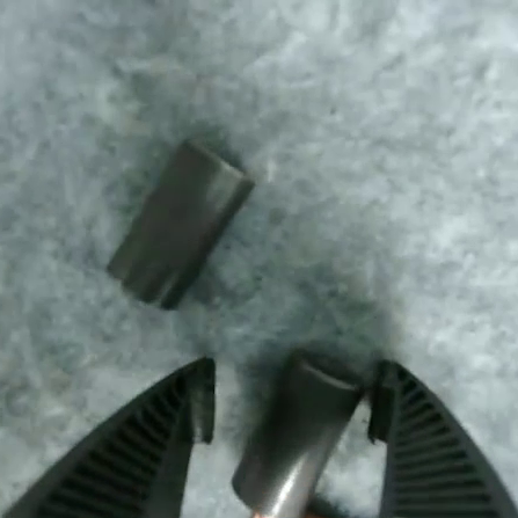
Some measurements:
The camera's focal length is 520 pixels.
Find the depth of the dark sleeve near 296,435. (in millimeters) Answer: 107 millimeters.
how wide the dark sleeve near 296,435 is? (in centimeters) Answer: 1.6 centimeters.
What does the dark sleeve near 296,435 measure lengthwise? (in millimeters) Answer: 35 millimeters.
